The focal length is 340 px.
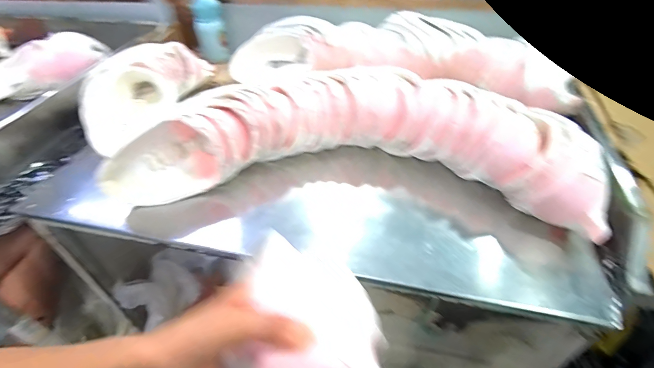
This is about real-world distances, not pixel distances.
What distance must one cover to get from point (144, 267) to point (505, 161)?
2.906ft

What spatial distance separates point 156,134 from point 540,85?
72.1cm

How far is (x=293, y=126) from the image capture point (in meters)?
0.637

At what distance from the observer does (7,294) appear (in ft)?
2.687

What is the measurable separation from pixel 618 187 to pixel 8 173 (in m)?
1.036

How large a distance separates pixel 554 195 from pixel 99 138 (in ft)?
2.778

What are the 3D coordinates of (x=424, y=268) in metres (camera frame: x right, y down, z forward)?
(0.145, 0.125, 0.508)

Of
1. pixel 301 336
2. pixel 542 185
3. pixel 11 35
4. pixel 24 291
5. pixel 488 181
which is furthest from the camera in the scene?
pixel 11 35

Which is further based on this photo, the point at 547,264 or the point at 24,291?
the point at 24,291

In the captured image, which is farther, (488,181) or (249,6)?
(249,6)

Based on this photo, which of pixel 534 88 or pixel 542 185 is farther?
pixel 534 88

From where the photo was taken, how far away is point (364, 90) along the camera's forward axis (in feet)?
2.087

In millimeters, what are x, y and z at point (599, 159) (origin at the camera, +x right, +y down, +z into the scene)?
(404, -36, 507)

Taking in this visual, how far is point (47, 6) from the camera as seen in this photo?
3.588 feet

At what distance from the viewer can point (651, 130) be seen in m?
0.665

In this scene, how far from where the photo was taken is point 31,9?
1.103 m

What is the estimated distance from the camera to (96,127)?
28.50 inches

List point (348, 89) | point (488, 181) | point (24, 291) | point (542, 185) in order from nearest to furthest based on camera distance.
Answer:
point (542, 185) → point (488, 181) → point (348, 89) → point (24, 291)

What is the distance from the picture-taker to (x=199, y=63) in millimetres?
909

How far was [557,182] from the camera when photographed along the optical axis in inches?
19.57

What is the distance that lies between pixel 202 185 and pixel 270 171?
128 millimetres

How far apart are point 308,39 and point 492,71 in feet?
1.403

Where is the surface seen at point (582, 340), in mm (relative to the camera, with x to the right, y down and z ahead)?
(358, 219, 479)
